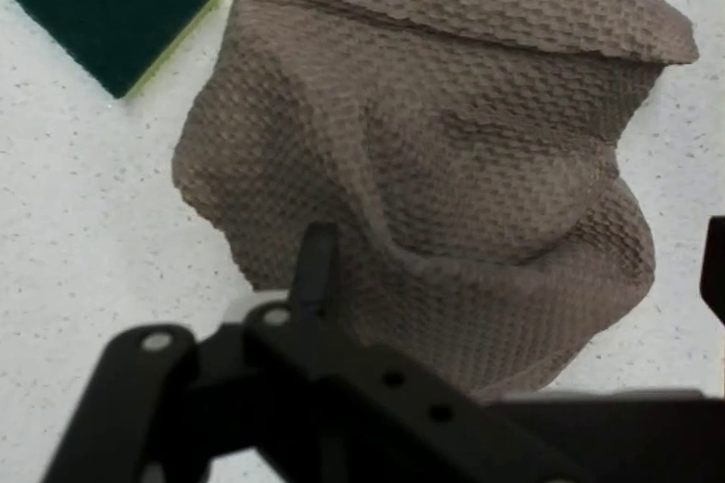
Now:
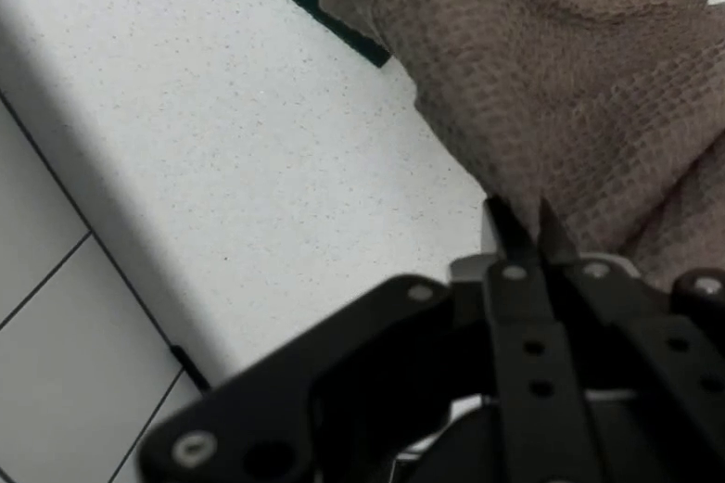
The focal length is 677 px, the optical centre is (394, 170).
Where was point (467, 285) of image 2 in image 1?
on the gripper
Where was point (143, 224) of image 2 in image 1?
out of view
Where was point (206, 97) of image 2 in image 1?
out of view
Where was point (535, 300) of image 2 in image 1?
on the gripper
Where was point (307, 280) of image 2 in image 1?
[0, 437]
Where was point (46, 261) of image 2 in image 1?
out of view
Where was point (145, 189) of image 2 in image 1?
out of view
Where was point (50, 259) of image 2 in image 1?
out of view
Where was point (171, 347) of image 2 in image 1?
out of view
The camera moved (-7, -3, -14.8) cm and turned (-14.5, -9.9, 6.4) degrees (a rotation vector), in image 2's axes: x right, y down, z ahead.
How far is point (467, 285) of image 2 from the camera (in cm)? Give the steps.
In image 1: it moves with the camera, so can't triangulate
Depth by eye ≈ 12.6 cm
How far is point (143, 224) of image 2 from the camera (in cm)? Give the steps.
In image 1: out of view, so can't triangulate
Depth by eye ≈ 64.7 cm
